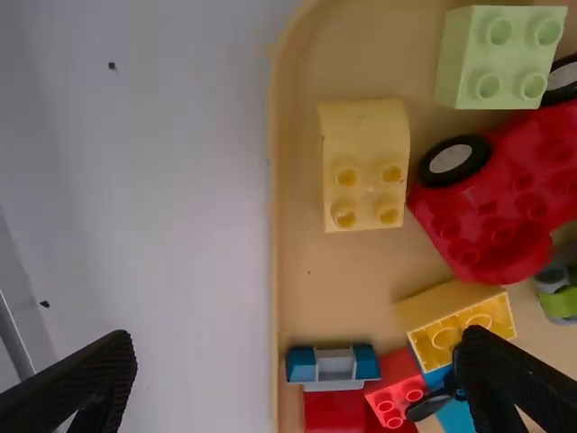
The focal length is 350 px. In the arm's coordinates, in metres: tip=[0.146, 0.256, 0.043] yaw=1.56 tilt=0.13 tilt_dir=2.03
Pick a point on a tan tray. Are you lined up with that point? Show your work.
Tan tray: pixel (277, 253)
Where the gripper would land: (281, 243)
Gap right in the image ≈ -0.002 m
Gap up in the image ≈ -0.007 m
Image right, in the arm's axes = (cos(yaw), sin(yaw)) = (cos(1.56), sin(1.56)) = (0.011, 1.000)
Image up, in the arm's axes = (-sin(yaw), cos(yaw)) = (-1.000, 0.011)
Move = gap right · image right + gap up · image up = -0.002 · (0.011, 1.000) + (-0.007) · (-1.000, 0.011) = (0.007, -0.002) m
Goal = tip + move = (0.146, 0.256) + (0.007, -0.002) = (0.153, 0.254) m
Length of the move = √(0.007² + (-0.002)²) = 0.007 m
Lined up (within 0.02 m)? 0.007 < 0.02, so yes
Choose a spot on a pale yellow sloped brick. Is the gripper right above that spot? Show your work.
Pale yellow sloped brick: pixel (365, 166)
Where the gripper would land: (281, 243)
Gap right in the image ≈ 0.030 m
Gap up in the image ≈ 0.037 m
Image right, in the arm's axes = (cos(yaw), sin(yaw)) = (cos(1.56), sin(1.56)) = (0.011, 1.000)
Image up, in the arm's axes = (-sin(yaw), cos(yaw)) = (-1.000, 0.011)
Move = gap right · image right + gap up · image up = 0.030 · (0.011, 1.000) + 0.037 · (-1.000, 0.011) = (-0.037, 0.030) m
Goal = tip + move = (0.146, 0.256) + (-0.037, 0.030) = (0.109, 0.286) m
Length of the move = √((-0.037)² + 0.030²) = 0.048 m
Lined up (within 0.02 m)? 0.048 ≥ 0.02, so no
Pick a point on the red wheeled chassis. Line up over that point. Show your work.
Red wheeled chassis: pixel (541, 153)
Where the gripper would land: (281, 243)
Gap right in the image ≈ 0.097 m
Gap up in the image ≈ 0.040 m
Image right, in the arm's axes = (cos(yaw), sin(yaw)) = (cos(1.56), sin(1.56)) = (0.011, 1.000)
Image up, in the arm's axes = (-sin(yaw), cos(yaw)) = (-1.000, 0.011)
Move = gap right · image right + gap up · image up = 0.097 · (0.011, 1.000) + 0.040 · (-1.000, 0.011) = (-0.039, 0.097) m
Goal = tip + move = (0.146, 0.256) + (-0.039, 0.097) = (0.107, 0.353) m
Length of the move = √((-0.039)² + 0.097²) = 0.105 m
Lined up already (within 0.02 m)? 0.105 ≥ 0.02, so no
